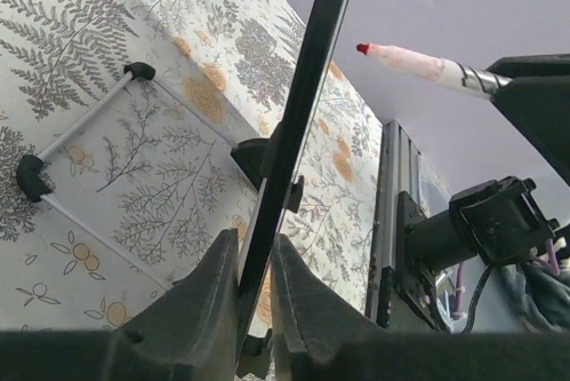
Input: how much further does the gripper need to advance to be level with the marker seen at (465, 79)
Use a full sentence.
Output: Counting only the direction the gripper points, the marker seen at (465, 79) is ahead of the jaw tips by 6.3 centimeters.
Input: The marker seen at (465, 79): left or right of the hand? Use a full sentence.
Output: Relative to my fingers, the marker seen at (465, 79) is on my right.
